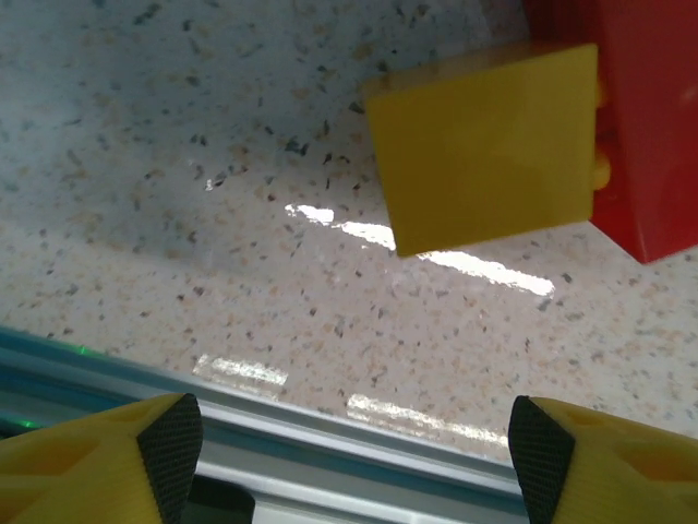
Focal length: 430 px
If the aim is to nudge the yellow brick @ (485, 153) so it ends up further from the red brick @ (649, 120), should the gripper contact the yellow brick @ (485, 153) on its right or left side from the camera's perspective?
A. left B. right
B
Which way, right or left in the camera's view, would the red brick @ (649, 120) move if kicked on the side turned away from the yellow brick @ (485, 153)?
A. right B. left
B
